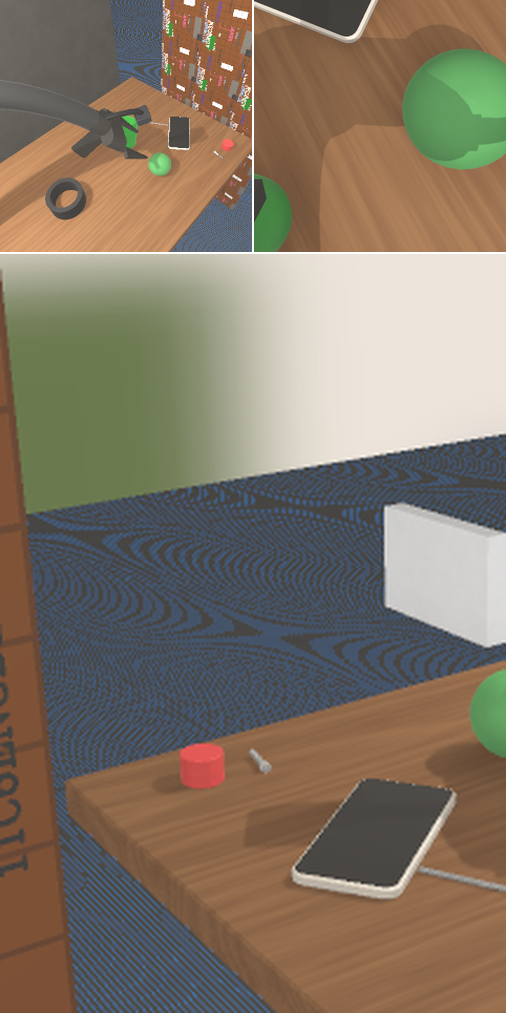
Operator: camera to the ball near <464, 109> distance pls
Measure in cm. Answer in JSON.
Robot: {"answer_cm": 14.7}
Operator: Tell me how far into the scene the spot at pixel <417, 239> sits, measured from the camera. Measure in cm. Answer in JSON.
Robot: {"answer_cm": 20.3}
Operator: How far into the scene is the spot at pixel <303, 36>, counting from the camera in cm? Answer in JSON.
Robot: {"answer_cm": 23.6}
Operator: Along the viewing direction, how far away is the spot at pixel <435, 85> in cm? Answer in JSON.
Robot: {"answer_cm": 15.4}
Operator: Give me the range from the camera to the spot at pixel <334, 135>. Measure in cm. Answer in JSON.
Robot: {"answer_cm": 22.1}
